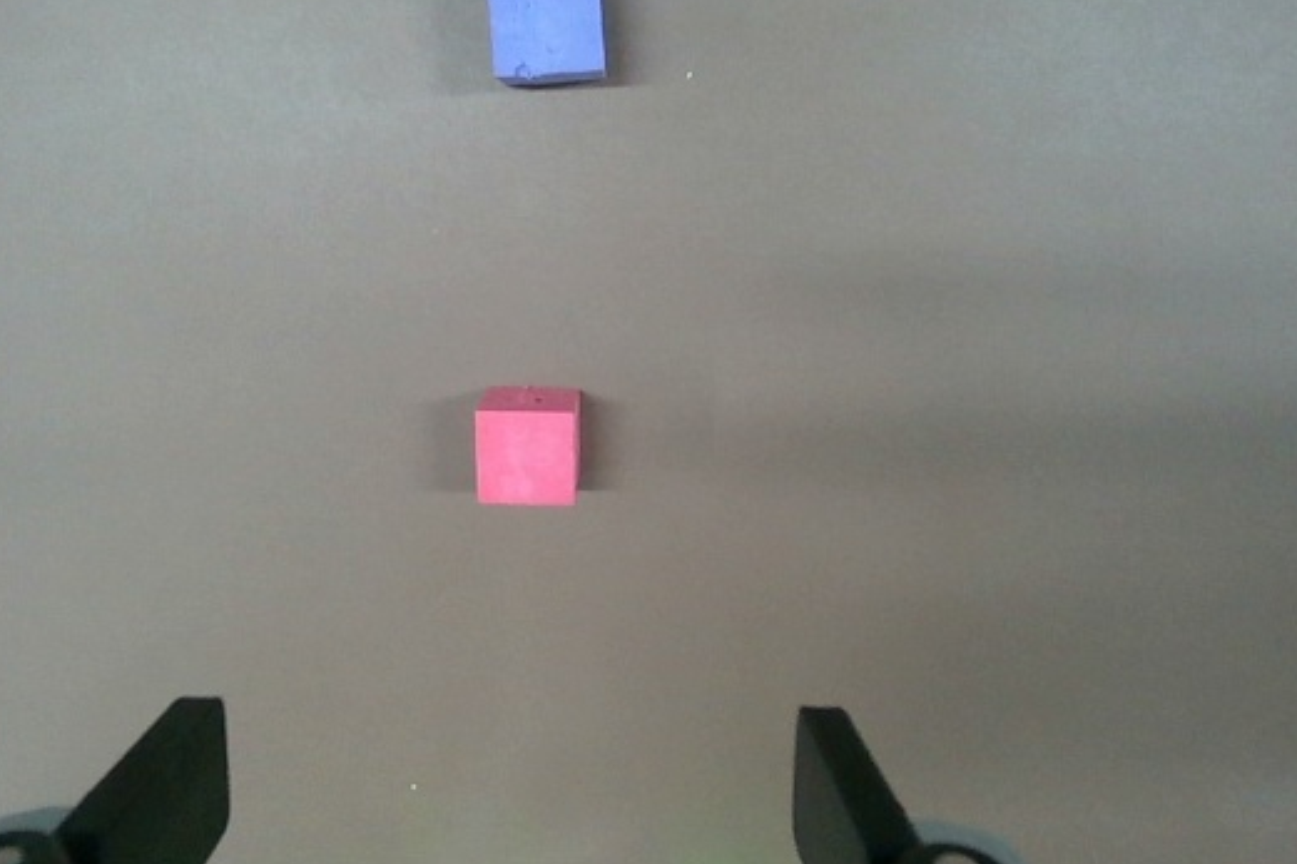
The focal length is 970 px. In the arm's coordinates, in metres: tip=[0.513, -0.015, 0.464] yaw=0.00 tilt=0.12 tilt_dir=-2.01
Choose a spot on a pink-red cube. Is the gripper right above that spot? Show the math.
Pink-red cube: pixel (529, 424)
Where the gripper would land: (593, 351)
Error right in the image ≈ -0.038 m
Error up in the image ≈ -0.035 m
Image right, in the arm's axes = (cos(yaw), sin(yaw)) = (cos(0.00), sin(0.00)) = (1.000, 0.000)
Image up, in the arm's axes = (-sin(yaw), cos(yaw)) = (0.000, 1.000)
Move = error right × image right + error up × image up = -0.038 × (1.000, 0.000) + (-0.035) × (0.000, 1.000) = (-0.038, -0.035) m
Target = tip + move = (0.513, -0.015) + (-0.038, -0.035) = (0.475, -0.050) m
Distance to move = √((-0.038)² + (-0.035)²) = 0.052 m
Lined up (within 0.02 m)? 0.052 ≥ 0.02, so no
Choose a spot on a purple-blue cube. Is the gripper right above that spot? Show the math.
Purple-blue cube: pixel (546, 11)
Where the gripper would land: (593, 351)
Error right in the image ≈ -0.020 m
Error up in the image ≈ 0.197 m
Image right, in the arm's axes = (cos(yaw), sin(yaw)) = (cos(0.00), sin(0.00)) = (1.000, 0.000)
Image up, in the arm's axes = (-sin(yaw), cos(yaw)) = (0.000, 1.000)
Move = error right × image right + error up × image up = -0.020 × (1.000, 0.000) + 0.197 × (0.000, 1.000) = (-0.020, 0.197) m
Target = tip + move = (0.513, -0.015) + (-0.020, 0.197) = (0.493, 0.182) m
Distance to move = √((-0.020)² + 0.197²) = 0.198 m
Lined up (within 0.02 m)? 0.198 ≥ 0.02, so no
